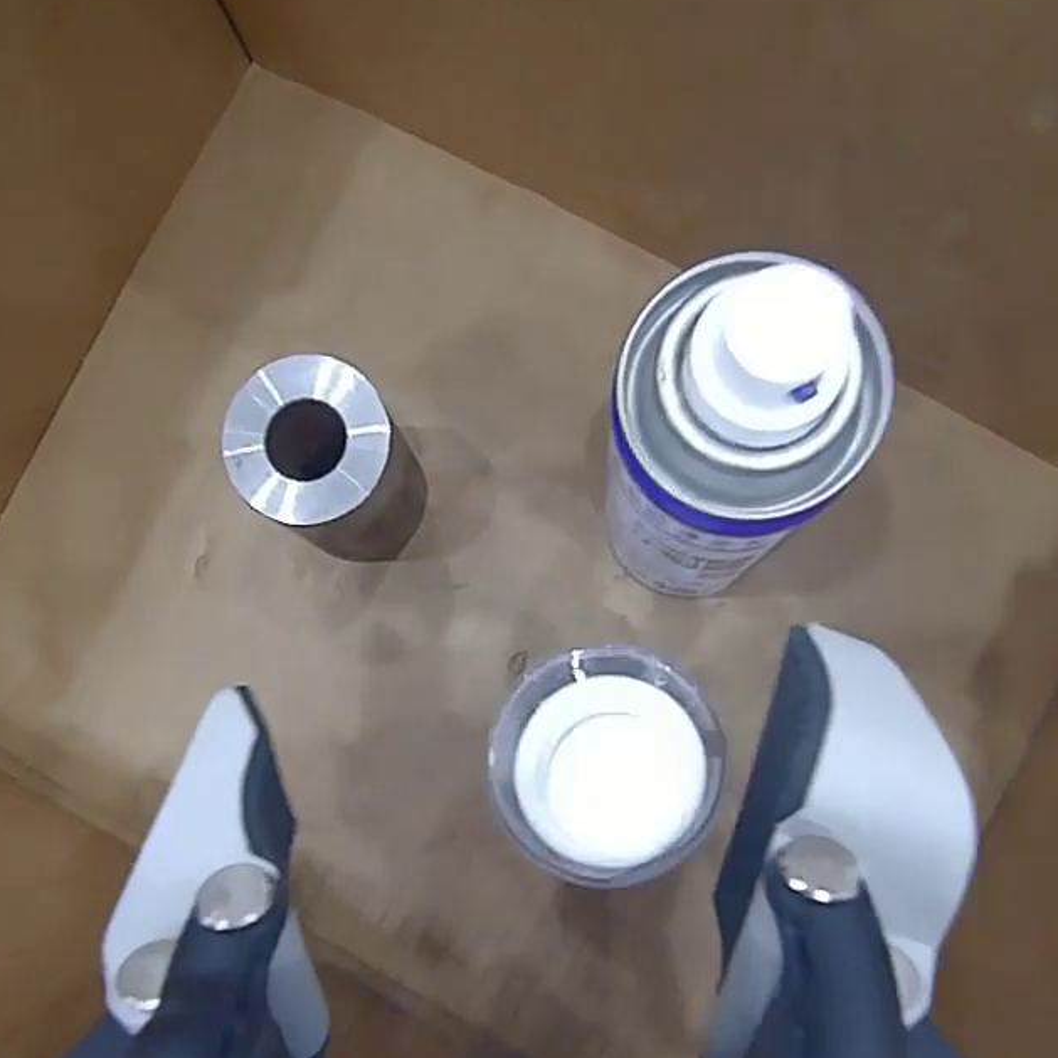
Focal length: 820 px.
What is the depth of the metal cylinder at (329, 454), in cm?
18.4
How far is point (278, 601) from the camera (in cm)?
23.9
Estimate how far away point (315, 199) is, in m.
0.241
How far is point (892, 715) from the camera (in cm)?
9.1
